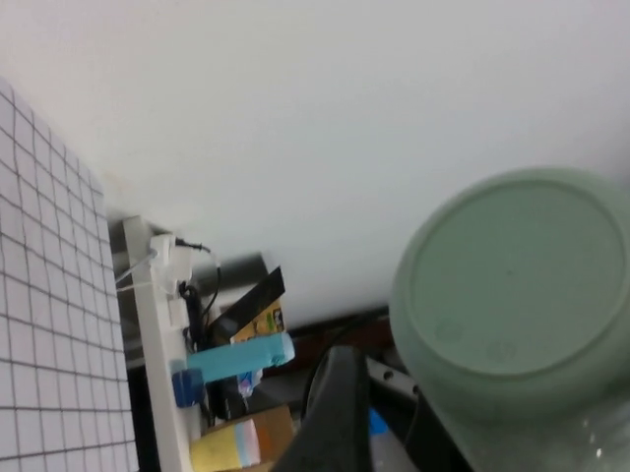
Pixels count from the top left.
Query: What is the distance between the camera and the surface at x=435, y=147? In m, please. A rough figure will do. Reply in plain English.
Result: The distance from the camera to the surface at x=435, y=147 is 1.03 m.
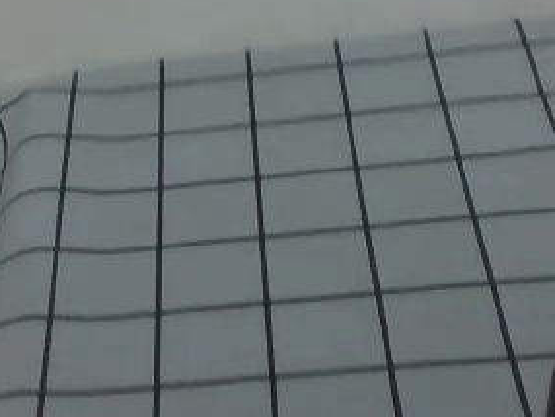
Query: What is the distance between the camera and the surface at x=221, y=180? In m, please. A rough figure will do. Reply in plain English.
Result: The distance from the camera to the surface at x=221, y=180 is 0.65 m.
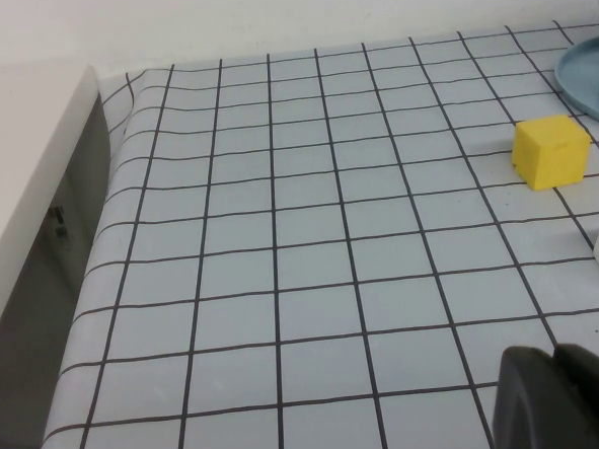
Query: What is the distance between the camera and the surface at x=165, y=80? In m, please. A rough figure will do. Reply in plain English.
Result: The distance from the camera to the surface at x=165, y=80 is 0.68 m.
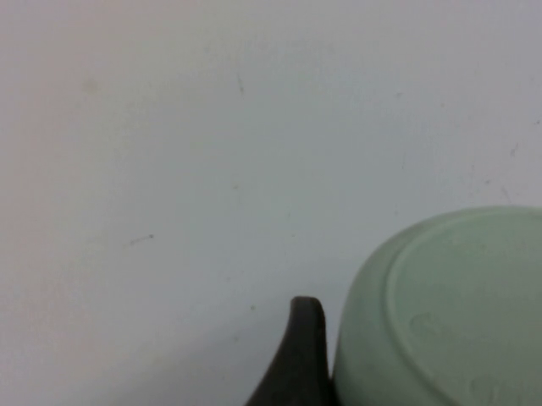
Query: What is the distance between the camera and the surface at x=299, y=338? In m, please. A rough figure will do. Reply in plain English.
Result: The distance from the camera to the surface at x=299, y=338 is 0.09 m.
